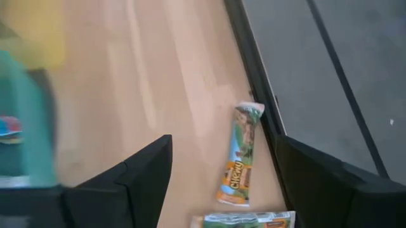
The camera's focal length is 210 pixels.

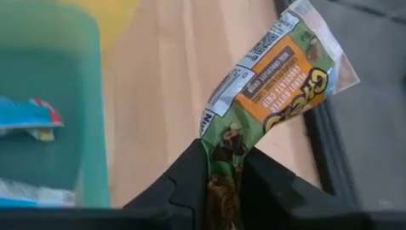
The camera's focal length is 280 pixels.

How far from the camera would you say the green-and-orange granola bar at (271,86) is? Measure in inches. 3.8 inches
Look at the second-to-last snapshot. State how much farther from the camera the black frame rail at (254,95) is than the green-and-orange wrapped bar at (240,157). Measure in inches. 1.9 inches
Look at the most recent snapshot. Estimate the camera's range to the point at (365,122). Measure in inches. 79.6 inches
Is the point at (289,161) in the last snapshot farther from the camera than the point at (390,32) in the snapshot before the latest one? no
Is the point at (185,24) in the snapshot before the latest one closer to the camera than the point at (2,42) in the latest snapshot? no
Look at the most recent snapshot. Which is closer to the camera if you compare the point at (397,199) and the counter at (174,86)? the counter at (174,86)
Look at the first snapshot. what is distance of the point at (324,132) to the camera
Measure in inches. 51.6 inches
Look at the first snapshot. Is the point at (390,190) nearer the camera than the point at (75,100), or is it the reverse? the point at (390,190)
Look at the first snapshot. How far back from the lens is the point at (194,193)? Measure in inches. 10.1 inches
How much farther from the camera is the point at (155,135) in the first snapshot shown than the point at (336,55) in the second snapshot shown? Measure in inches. 6.3 inches
